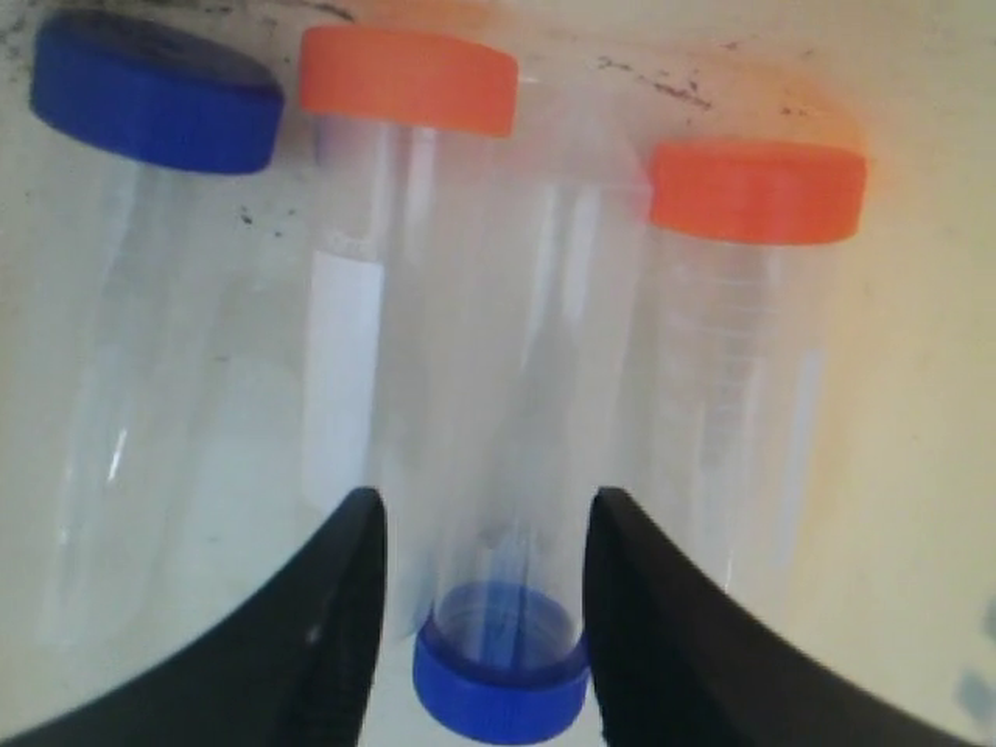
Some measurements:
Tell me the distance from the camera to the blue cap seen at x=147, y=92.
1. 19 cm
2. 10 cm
2
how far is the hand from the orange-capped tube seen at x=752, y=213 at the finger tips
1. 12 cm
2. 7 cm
2
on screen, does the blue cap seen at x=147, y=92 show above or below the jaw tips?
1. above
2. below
1
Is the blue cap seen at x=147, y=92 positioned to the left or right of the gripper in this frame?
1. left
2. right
1
